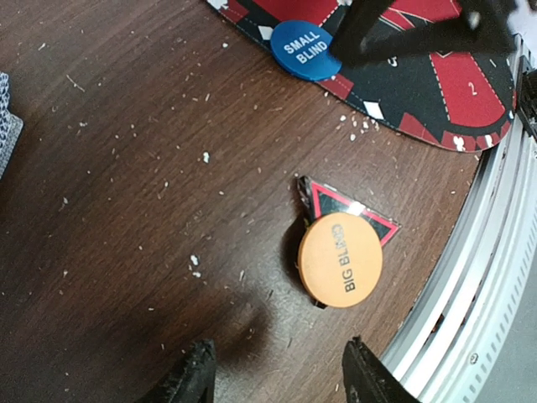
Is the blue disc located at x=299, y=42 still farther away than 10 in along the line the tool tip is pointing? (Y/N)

N

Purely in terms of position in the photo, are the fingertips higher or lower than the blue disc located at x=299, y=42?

lower

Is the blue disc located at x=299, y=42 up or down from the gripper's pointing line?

up

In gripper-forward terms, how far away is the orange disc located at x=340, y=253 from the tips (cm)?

5.2

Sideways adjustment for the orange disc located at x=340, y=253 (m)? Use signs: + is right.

0.030

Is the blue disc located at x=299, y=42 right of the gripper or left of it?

right

